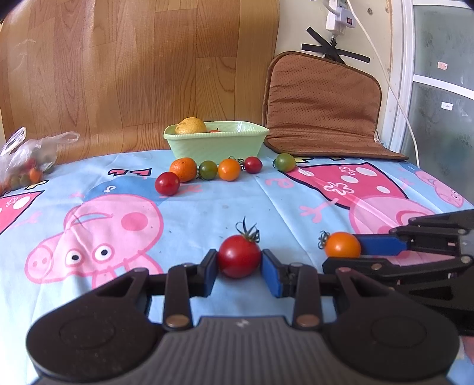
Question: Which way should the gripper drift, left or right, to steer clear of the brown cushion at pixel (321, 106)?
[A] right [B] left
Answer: [B]

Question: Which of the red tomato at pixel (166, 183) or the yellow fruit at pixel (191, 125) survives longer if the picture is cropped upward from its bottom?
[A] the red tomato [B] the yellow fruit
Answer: [B]

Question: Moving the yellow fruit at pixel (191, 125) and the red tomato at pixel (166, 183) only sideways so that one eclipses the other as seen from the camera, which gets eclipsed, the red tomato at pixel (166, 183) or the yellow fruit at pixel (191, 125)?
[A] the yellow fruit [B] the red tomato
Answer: [A]

